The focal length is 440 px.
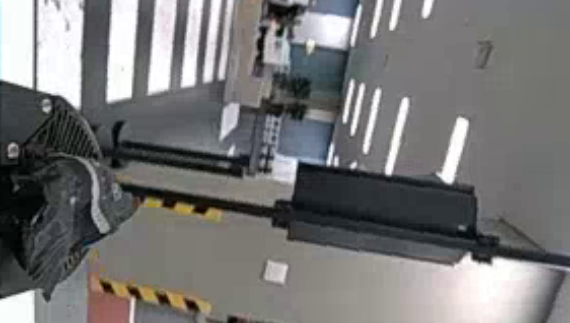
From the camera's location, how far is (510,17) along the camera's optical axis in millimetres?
3852

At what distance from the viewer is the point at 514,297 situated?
2543mm

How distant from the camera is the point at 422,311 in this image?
8.419 feet

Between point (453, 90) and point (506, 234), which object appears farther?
point (453, 90)

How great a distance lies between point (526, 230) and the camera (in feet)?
9.632

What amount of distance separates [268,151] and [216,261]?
9.607m

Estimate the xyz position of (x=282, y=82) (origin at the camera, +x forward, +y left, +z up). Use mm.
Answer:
(13005, 105, 2291)

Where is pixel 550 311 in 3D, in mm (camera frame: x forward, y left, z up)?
(2538, -1463, -838)

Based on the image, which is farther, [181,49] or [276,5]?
[276,5]

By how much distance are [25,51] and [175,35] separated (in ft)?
10.921

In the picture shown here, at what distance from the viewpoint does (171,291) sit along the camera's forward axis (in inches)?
101.20

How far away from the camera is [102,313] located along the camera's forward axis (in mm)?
2958

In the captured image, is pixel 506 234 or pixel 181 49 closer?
pixel 506 234

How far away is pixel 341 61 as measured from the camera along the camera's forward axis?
12.840 m

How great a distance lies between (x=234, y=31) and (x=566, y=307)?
18.153 feet

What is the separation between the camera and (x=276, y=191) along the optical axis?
293.4cm

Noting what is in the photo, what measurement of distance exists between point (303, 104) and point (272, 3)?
155.16 inches

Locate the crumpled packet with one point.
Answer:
(74, 220)
